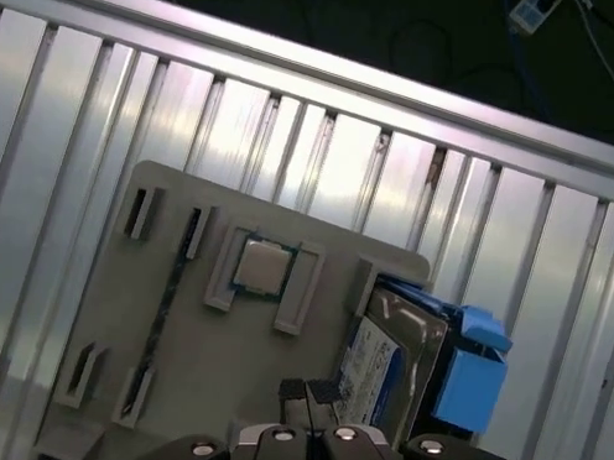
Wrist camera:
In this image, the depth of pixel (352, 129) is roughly 338 mm.
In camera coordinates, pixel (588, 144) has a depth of 350 mm.
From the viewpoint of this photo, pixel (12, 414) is 322 mm away.
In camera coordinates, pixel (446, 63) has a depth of 1195 mm.
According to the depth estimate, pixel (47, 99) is 320 mm from the camera.
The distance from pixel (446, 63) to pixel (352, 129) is 970 mm.
